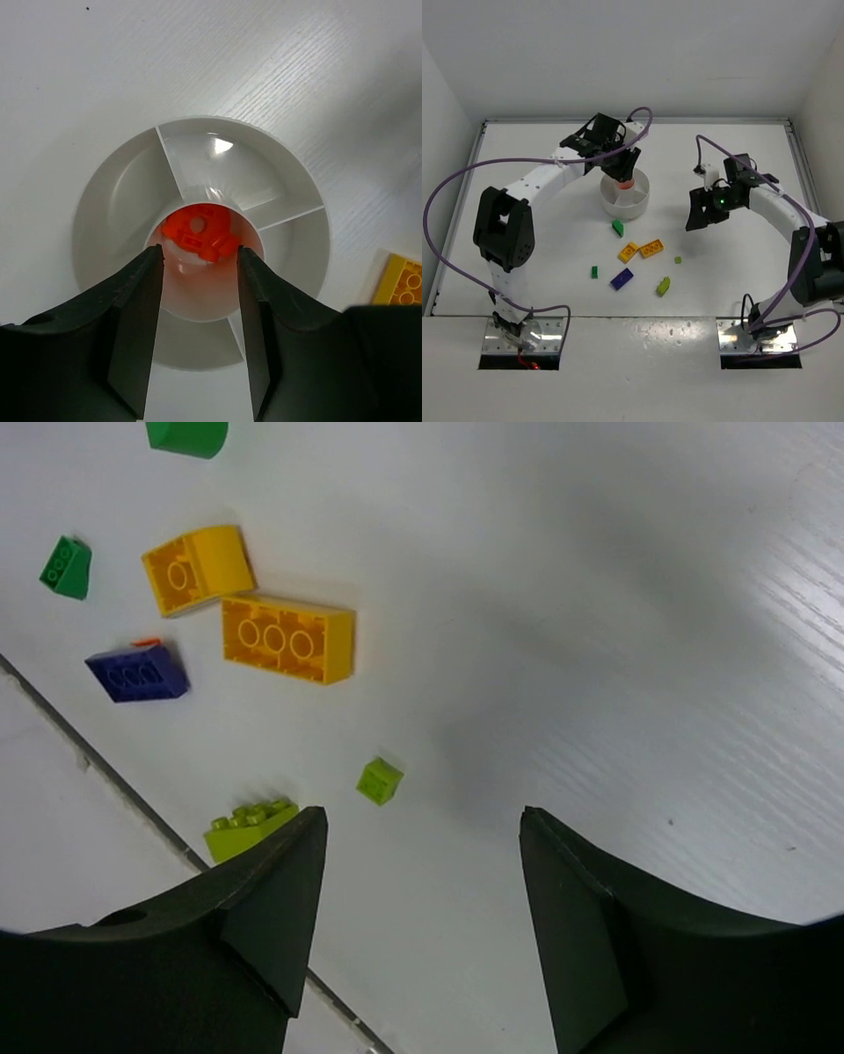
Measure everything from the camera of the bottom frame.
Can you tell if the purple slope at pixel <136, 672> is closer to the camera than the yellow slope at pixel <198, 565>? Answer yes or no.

no

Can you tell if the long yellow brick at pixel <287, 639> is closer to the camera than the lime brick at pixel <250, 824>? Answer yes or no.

yes

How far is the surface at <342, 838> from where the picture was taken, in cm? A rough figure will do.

Close to 29 centimeters.

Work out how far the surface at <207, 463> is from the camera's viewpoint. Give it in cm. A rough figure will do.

Maybe 25 centimeters.

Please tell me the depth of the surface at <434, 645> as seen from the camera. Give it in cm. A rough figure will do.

I'd estimate 23 centimeters.

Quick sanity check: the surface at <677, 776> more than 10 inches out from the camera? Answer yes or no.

no

